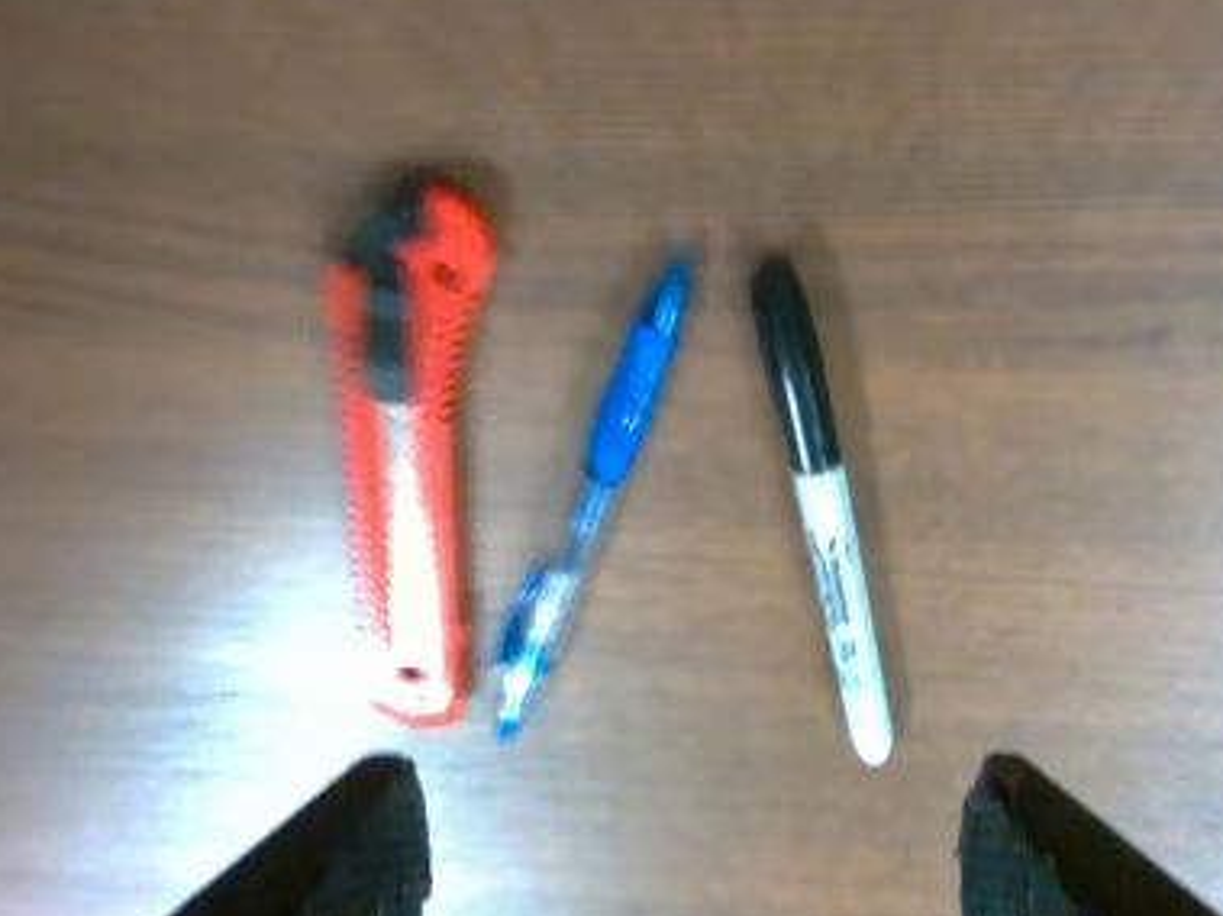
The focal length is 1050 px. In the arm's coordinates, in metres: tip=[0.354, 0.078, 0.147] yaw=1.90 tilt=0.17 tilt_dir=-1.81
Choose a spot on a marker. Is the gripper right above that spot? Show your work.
Marker: pixel (785, 330)
Going straight down, the gripper lands at: (799, 346)
Gap right in the image ≈ -0.004 m
Gap up in the image ≈ 0.004 m
Image right, in the arm's axes = (cos(yaw), sin(yaw)) = (cos(1.90), sin(1.90)) = (-0.323, 0.946)
Image up, in the arm's axes = (-sin(yaw), cos(yaw)) = (-0.946, -0.323)
Move = gap right · image right + gap up · image up = -0.004 · (-0.323, 0.946) + 0.004 · (-0.946, -0.323) = (-0.002, -0.005) m
Target = tip + move = (0.354, 0.078) + (-0.002, -0.005) = (0.352, 0.073) m
Distance to move = √((-0.002)² + (-0.005)²) = 0.005 m
Lined up (within 0.02 m)? 0.005 < 0.02, so yes
